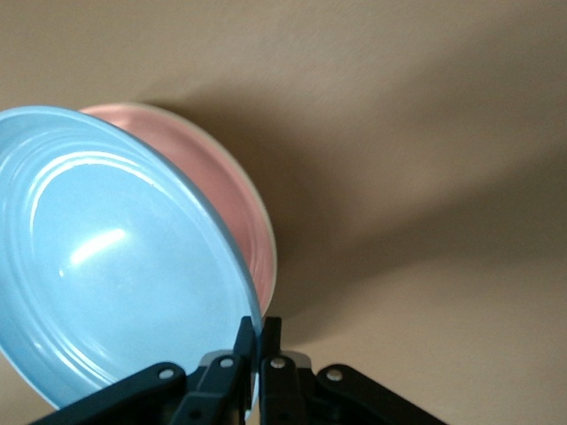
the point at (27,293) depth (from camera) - 19.7 centimeters
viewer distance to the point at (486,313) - 22.1 centimeters
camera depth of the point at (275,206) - 23.9 centimeters
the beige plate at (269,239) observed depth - 23.8 centimeters
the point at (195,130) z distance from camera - 23.2 centimeters
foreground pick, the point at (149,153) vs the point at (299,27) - the point at (149,153)
